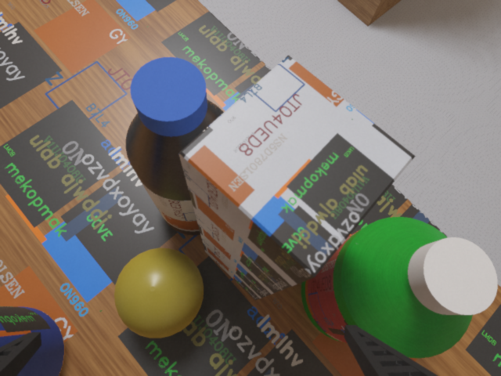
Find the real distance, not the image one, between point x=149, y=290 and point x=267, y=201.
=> Approx. 5.5 in.
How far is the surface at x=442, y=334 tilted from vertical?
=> Approx. 38°.
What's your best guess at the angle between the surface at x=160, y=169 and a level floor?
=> Approx. 64°.
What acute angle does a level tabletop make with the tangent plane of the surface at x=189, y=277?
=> Approx. 50°.
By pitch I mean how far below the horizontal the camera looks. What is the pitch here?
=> Approx. 71°.
